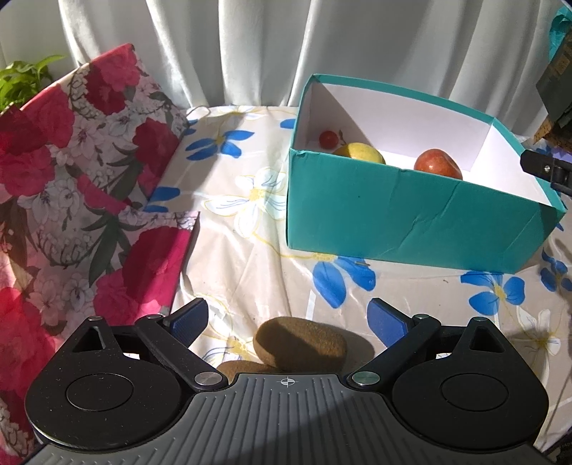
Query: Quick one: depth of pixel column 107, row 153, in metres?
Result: Pixel column 107, row 153 sits about 0.260 m away.
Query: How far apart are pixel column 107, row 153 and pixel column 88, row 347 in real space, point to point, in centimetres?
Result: Looks like 27.7 cm.
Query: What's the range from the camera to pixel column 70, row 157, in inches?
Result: Around 8.3 in.
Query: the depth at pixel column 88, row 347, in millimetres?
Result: Roughly 70 mm.
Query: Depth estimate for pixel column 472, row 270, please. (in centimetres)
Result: Estimated at 24.3 cm.
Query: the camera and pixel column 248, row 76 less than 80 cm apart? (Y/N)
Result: Y
